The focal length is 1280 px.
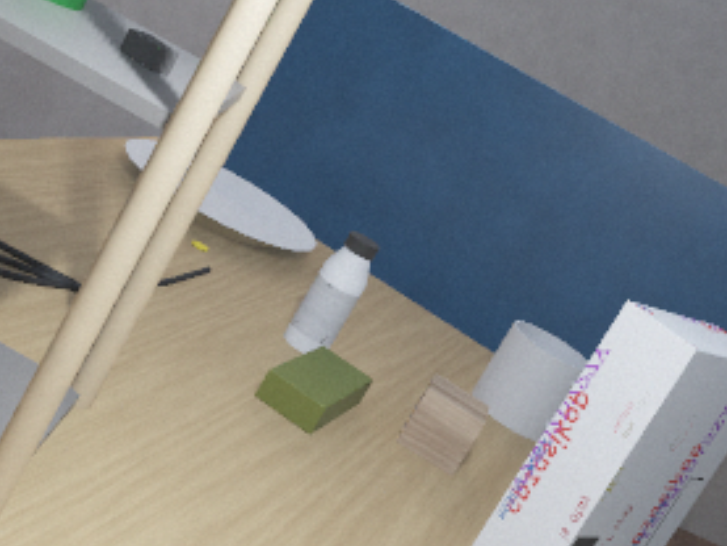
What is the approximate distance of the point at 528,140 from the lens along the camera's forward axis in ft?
5.62

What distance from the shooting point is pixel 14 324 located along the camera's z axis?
0.90 m

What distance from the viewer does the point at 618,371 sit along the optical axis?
889mm

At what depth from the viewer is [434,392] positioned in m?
1.09

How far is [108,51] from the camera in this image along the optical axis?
657 mm

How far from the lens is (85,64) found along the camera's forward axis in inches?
23.53

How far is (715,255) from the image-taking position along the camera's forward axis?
5.465 feet

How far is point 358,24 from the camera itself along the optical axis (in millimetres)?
1756

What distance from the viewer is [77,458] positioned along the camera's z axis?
77.8 centimetres
